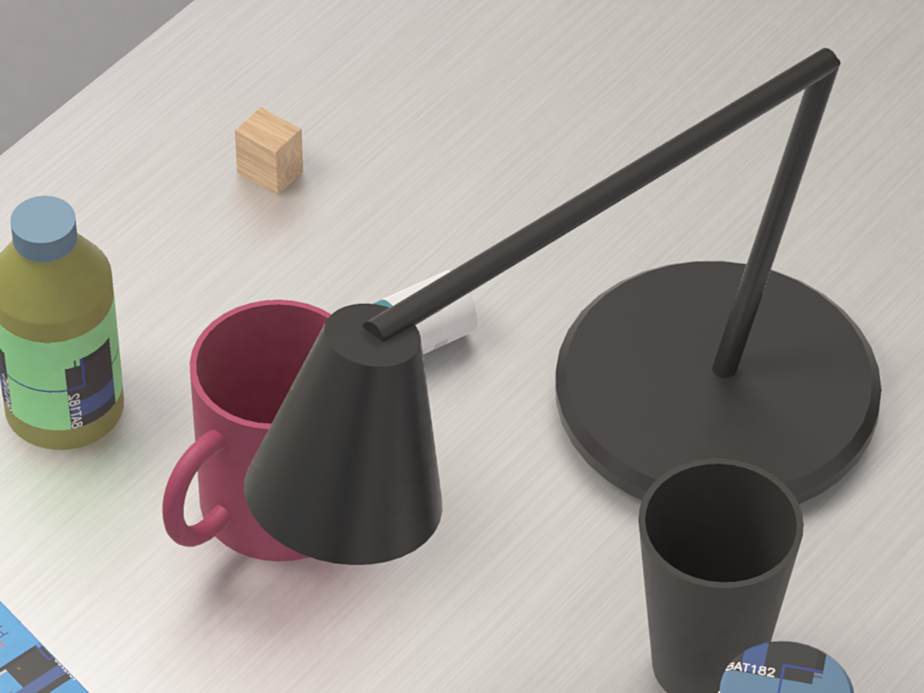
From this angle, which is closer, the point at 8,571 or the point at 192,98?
the point at 8,571

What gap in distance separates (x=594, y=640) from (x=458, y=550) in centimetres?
8.2

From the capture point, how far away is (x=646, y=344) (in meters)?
1.764

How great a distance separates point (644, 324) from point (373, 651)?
22.8 cm

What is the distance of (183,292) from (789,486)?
325mm

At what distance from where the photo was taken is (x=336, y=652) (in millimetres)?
1662

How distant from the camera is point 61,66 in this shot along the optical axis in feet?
7.312

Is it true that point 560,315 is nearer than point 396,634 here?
No

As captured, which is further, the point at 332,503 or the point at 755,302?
the point at 755,302

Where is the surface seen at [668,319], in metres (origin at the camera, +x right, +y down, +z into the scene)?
(0.102, -0.013, 1.775)

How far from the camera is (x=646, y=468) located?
1712 mm

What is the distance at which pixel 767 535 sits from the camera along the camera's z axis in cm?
161.7

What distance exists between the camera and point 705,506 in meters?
1.621

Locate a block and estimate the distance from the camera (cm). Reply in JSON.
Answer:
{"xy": [269, 151], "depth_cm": 183.2}

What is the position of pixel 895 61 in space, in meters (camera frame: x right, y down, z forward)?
(0.231, -0.152, 1.922)

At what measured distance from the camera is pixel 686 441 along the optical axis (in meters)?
1.723

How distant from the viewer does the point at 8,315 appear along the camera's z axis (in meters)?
1.676

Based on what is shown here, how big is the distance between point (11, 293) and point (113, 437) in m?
0.108
